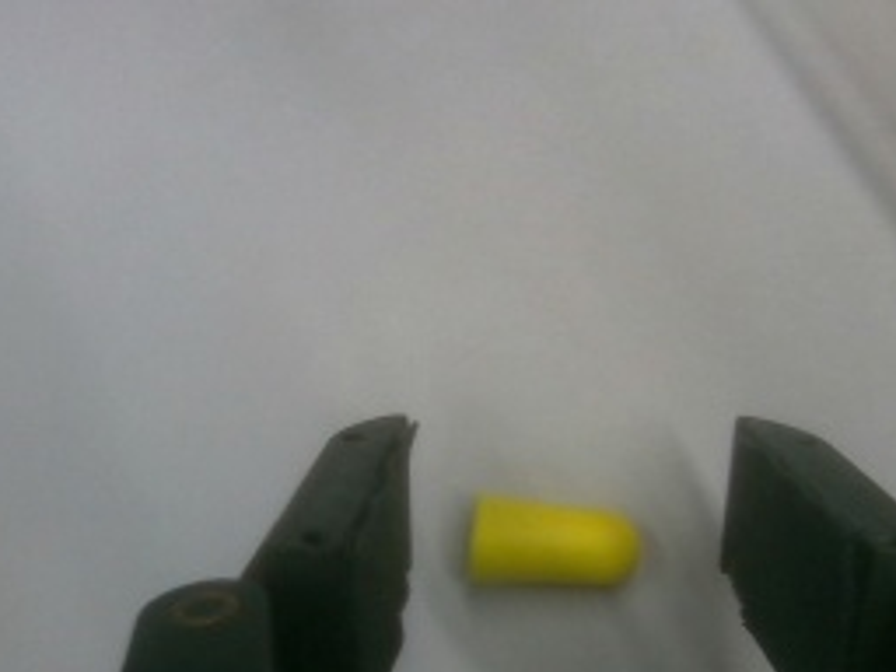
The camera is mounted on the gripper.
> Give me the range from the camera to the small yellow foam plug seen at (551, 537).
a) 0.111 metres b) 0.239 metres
a) 0.111 metres
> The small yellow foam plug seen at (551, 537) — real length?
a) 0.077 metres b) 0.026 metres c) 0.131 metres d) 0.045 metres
b) 0.026 metres
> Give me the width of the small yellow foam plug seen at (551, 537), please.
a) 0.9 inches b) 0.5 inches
b) 0.5 inches
